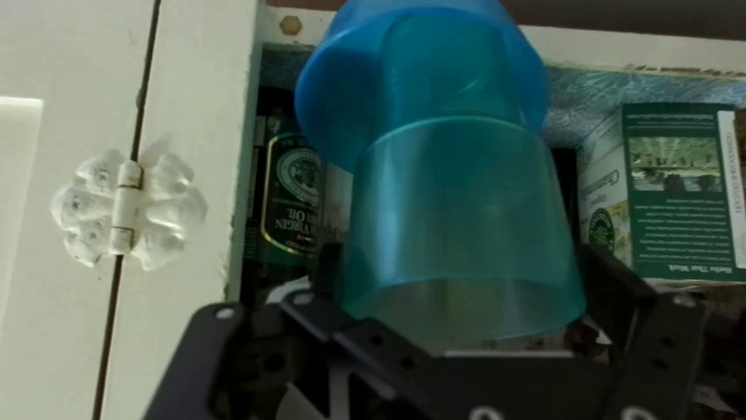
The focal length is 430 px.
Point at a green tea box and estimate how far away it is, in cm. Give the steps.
Position in the image: (676, 193)
Opposite edges: (662, 103), (662, 278)
Size in pixels = 278 - 103 = 175 px
Actual size ≈ 11.0 cm
Distance from the camera = focal length · actual size / size in pixels = 430 · 11.0 / 175 = 27.0 cm
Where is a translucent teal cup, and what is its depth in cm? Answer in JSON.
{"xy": [460, 221], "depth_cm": 12.5}
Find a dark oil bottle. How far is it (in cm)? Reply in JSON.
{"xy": [291, 193], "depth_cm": 26.3}
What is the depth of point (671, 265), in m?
0.251
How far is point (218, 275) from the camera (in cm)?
18.2
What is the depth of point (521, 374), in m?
0.090
